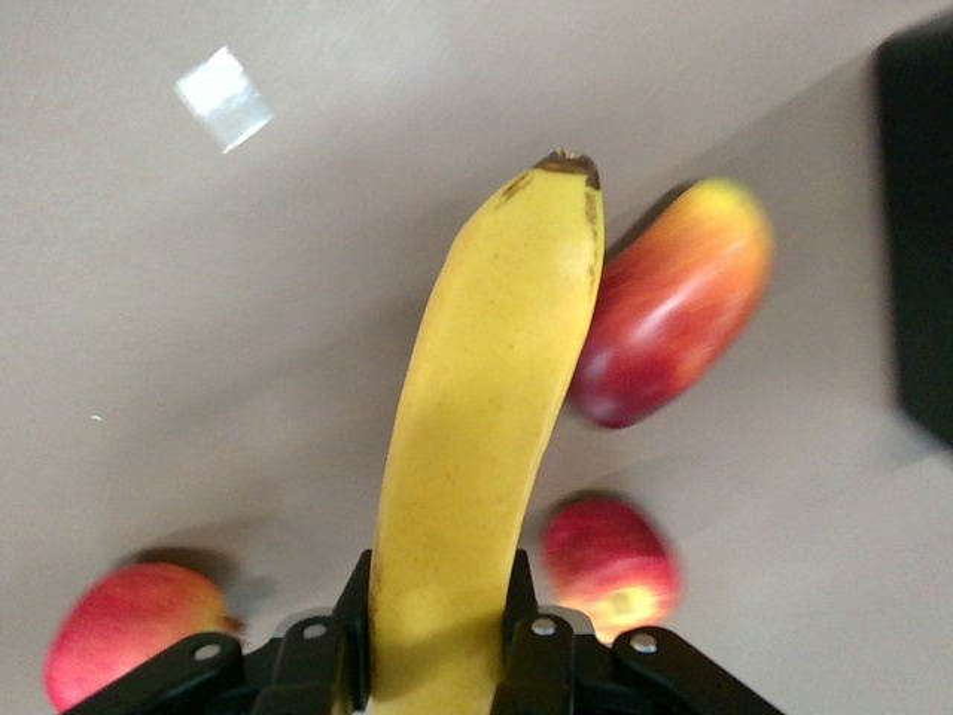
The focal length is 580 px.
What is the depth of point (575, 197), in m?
0.116
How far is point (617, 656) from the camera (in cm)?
10.7
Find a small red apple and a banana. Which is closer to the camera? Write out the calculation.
Small red apple: pixel (146, 607), depth ≈ 27.7 cm
Banana: pixel (508, 313), depth ≈ 11.6 cm
Depths: 11.6 < 27.7
Closer: banana
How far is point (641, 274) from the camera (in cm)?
24.3
